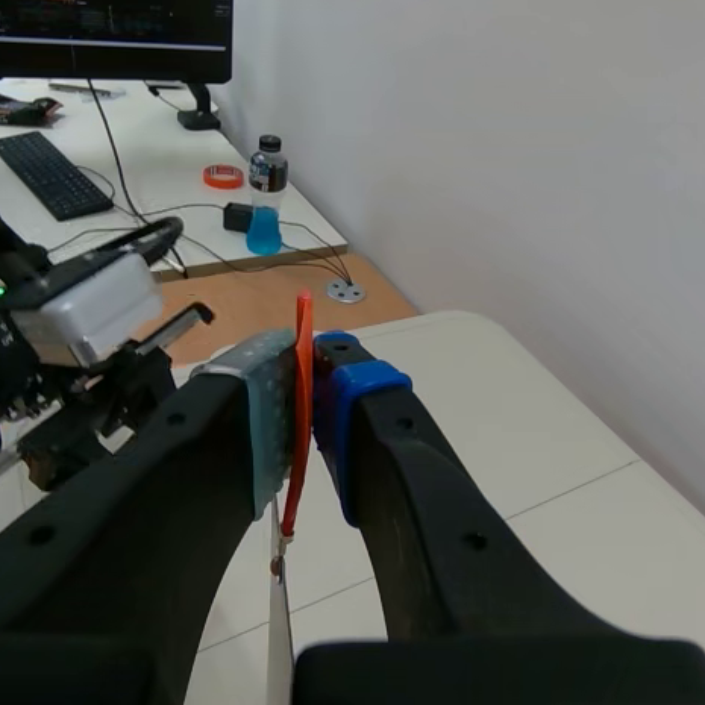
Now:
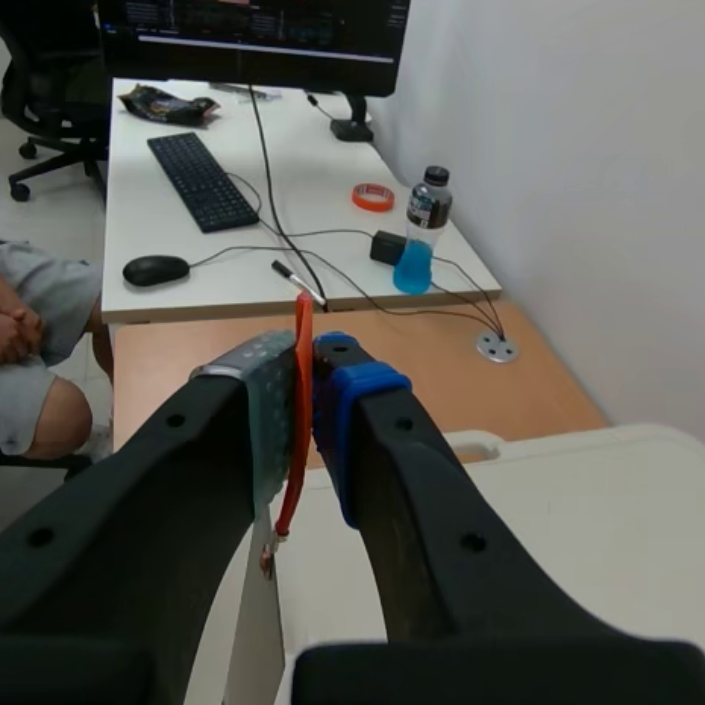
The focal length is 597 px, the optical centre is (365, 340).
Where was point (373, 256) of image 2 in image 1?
[226, 226]
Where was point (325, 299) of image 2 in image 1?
[184, 267]
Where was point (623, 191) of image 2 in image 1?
[426, 139]
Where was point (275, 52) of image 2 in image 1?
[108, 45]
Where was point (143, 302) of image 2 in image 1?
hidden
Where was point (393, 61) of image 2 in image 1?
[225, 49]
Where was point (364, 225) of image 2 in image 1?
[215, 199]
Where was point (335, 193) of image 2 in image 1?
[186, 175]
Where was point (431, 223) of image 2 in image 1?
[271, 187]
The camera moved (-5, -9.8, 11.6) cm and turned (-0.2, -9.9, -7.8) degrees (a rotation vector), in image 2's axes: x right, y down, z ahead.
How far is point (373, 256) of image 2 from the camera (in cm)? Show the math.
Same point in image 1: (226, 226)
Lens distortion: small
Corrected for the turn = (226, 226) rotated by (0.2, 9.9, 7.8) degrees = (348, 216)
Shift in y = 216 - 256 = -40 px
Pixels from centre = 216 - 340 = -124 px
Depth = (focal length * move down - pixels from centre * move ahead) / shift = (597 * (-9.8) - (-124) * 11.6) / (-40) = (-5850.6 - (-1438.4)) / (-40) = -4412.2 / (-40) = 110.3 cm
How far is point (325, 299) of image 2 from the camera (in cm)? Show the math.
Same point in image 1: (184, 267)
Lens distortion: small
Corrected for the turn = (184, 267) rotated by (0.2, 9.9, 7.8) degrees = (303, 251)
Shift in y = 251 - 299 = -48 px
Pixels from centre = 251 - 340 = -89 px
Depth = (focal length * move down - pixels from centre * move ahead) / shift = (597 * (-9.8) - (-89) * 11.6) / (-48) = (-5850.6 - (-1032.4)) / (-48) = -4818.2 / (-48) = 100.4 cm
